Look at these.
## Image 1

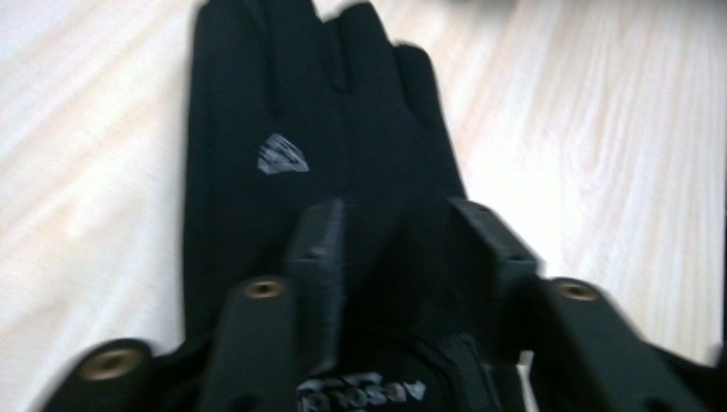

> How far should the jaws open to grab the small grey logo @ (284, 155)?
1.6 centimetres.
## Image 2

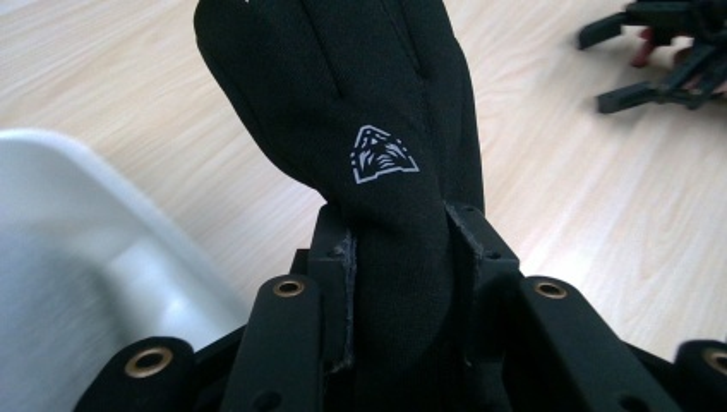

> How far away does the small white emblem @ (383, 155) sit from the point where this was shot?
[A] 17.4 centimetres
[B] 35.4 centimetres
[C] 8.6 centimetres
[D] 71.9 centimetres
C
